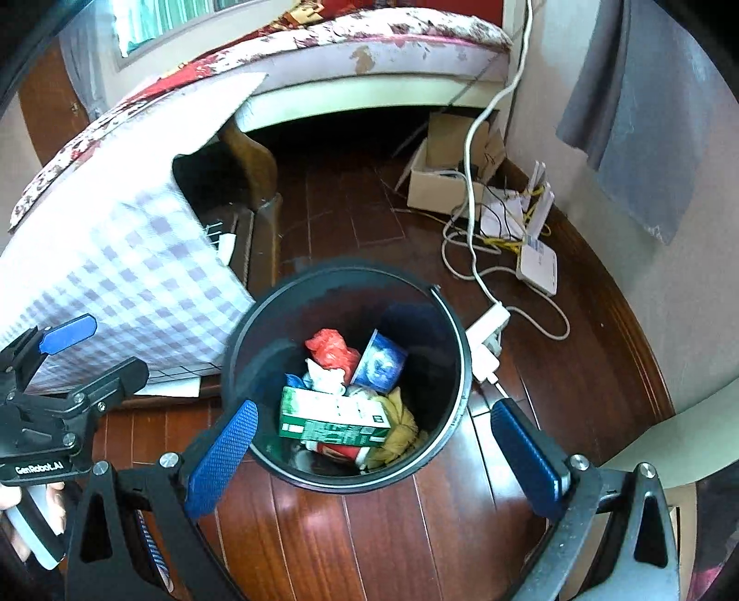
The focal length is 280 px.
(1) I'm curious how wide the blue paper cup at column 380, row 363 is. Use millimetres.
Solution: approx. 54 mm
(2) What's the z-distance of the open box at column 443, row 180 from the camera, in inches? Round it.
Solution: approx. 25 in
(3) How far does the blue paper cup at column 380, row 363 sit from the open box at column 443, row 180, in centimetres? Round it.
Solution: approx. 52 cm
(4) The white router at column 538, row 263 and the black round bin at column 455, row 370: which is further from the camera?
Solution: the white router
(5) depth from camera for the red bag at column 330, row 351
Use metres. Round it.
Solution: approx. 0.37 m
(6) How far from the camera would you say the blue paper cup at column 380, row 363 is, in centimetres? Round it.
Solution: approx. 35 cm
